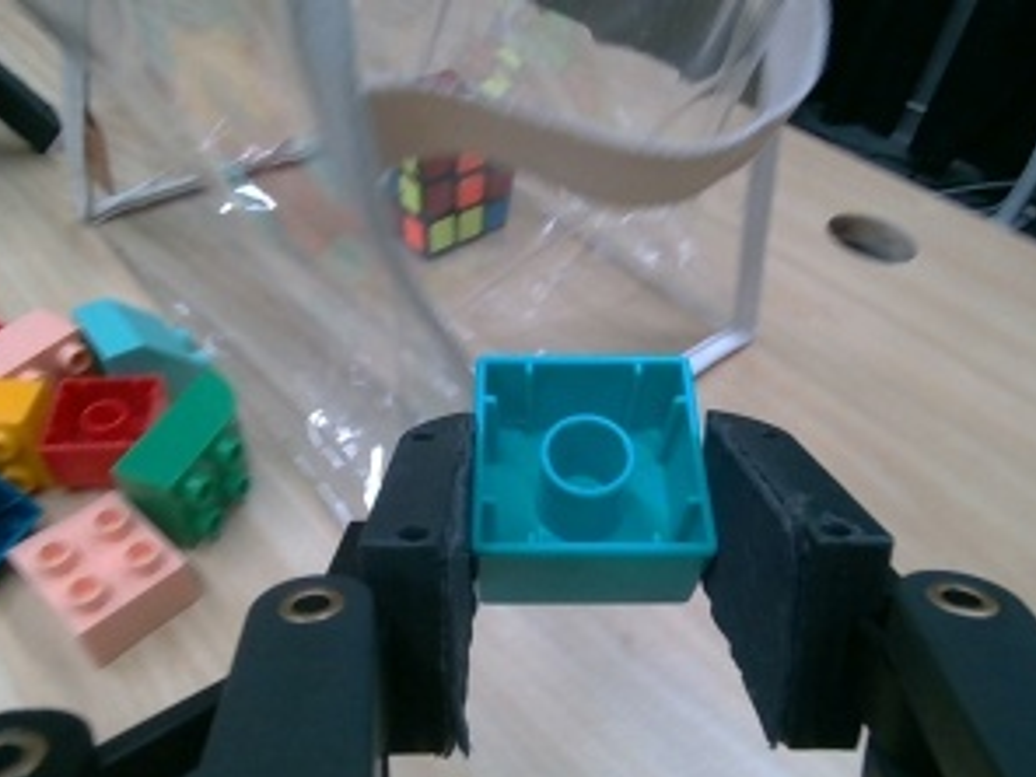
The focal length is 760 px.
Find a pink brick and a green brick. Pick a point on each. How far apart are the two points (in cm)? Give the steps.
Pink brick: pixel (106, 568), depth ≈ 20.8 cm
Green brick: pixel (183, 477), depth ≈ 22.0 cm
Offset across the image ≈ 2.9 cm
Depth offset = 22.0 - 20.8 = 1.2 cm
Straight-line distance = √(offset across the image² + depth offset²) = √(2.9² + 1.2²) = 3.1 cm
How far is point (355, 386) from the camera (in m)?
0.295
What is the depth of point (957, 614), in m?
0.065
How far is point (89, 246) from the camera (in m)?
0.338
